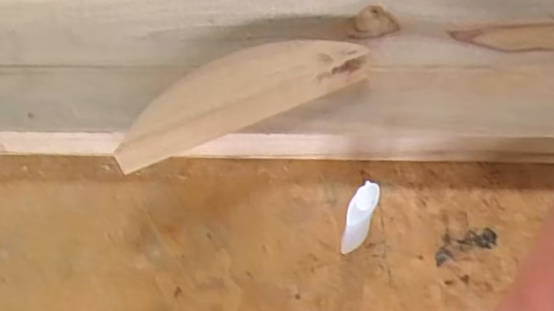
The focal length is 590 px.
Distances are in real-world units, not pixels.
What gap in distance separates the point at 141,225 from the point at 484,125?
0.352m

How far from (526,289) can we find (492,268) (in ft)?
0.549

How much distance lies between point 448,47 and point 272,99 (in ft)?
0.662

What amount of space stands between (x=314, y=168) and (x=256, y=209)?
7.5 cm

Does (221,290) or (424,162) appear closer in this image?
(221,290)

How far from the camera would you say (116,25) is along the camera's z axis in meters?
0.664

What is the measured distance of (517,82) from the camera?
0.603m

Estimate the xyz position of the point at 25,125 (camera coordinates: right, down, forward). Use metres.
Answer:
(-0.263, -0.031, 0.618)

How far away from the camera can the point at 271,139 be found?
595 millimetres

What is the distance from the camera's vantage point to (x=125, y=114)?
61.7cm

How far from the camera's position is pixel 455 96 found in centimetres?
59.6

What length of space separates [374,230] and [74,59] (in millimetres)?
382

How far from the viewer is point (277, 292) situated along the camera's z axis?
54.2cm

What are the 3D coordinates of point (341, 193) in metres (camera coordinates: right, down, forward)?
(0.065, 0.038, 0.593)

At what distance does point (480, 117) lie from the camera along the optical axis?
58.0 cm

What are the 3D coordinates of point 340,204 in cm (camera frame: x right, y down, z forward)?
(6.3, 4.9, 58.6)

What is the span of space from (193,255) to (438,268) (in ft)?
0.761

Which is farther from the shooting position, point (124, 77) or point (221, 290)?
point (124, 77)

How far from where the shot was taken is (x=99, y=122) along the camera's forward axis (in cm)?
61.3

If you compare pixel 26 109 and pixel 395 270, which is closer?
pixel 395 270

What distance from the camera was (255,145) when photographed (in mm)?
606
